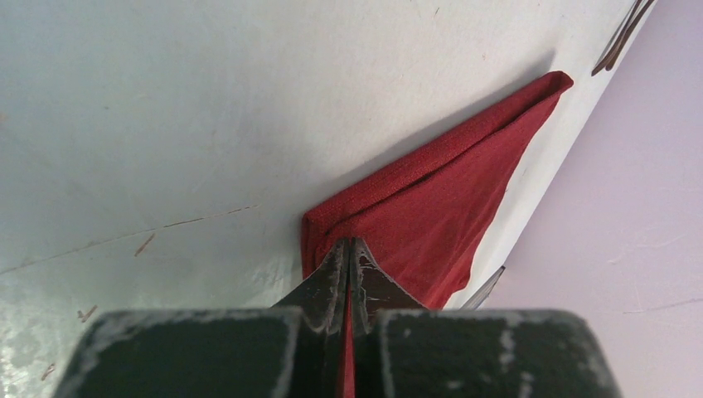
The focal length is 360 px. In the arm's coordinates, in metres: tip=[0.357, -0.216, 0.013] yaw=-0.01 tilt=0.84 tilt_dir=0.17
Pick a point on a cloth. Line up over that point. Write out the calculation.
Cloth: at (418, 209)
Spot straight below the gripper: (340, 236)
Error right in the image ≈ 0.049 m
Error up in the image ≈ -0.014 m (measured parallel to the ground, though from here the point appears above the landing spot)
Image right, in the arm's axes = (cos(yaw), sin(yaw)) = (cos(-0.01), sin(-0.01)) = (1.000, -0.010)
Image up, in the arm's axes = (-sin(yaw), cos(yaw)) = (0.010, 1.000)
Move = error right × image right + error up × image up = 0.049 × (1.000, -0.010) + (-0.014) × (0.010, 1.000) = (0.049, -0.014) m
Target = tip + move = (0.357, -0.216) + (0.049, -0.014) = (0.406, -0.230) m
Distance to move = √(0.049² + (-0.014)²) = 0.051 m
Lined up to begin with (within 0.02 m)? 0.051 ≥ 0.02, so no
